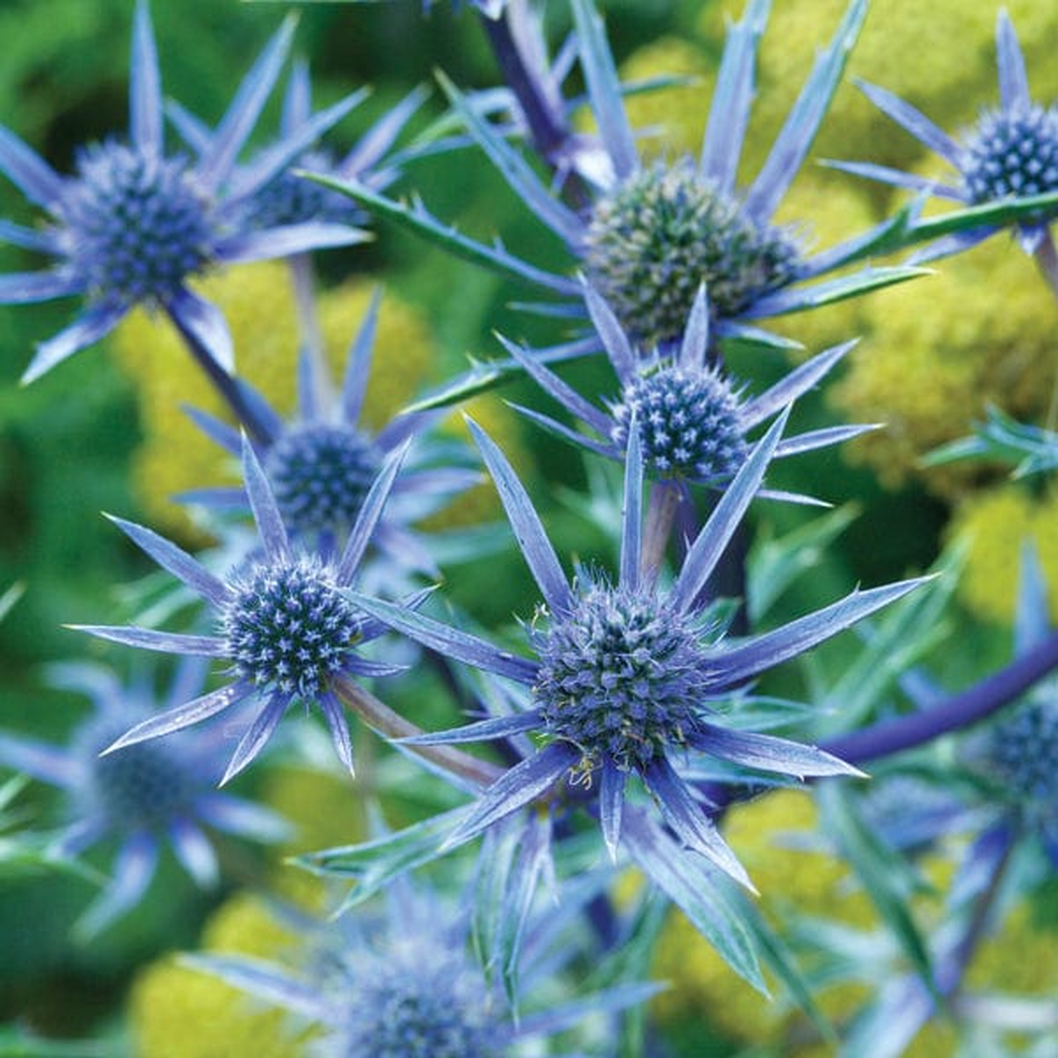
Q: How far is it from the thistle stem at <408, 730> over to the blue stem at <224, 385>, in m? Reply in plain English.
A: The distance of the thistle stem at <408, 730> from the blue stem at <224, 385> is about 0.067 meters.
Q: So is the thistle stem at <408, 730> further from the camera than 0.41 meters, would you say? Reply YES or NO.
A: NO.
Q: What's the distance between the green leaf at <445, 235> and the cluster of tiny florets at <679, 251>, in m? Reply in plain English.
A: A string stretched from the green leaf at <445, 235> to the cluster of tiny florets at <679, 251> would measure 0.028 meters.
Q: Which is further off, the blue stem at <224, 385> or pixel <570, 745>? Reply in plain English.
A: When the blue stem at <224, 385> and pixel <570, 745> are compared by camera distance, the farther is the blue stem at <224, 385>.
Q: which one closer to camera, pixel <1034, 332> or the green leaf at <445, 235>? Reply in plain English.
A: Checking pixel <1034, 332> against the green leaf at <445, 235>, the one with less depth is the green leaf at <445, 235>.
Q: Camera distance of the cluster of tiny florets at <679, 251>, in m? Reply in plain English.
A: The distance from the camera to the cluster of tiny florets at <679, 251> is 0.238 meters.
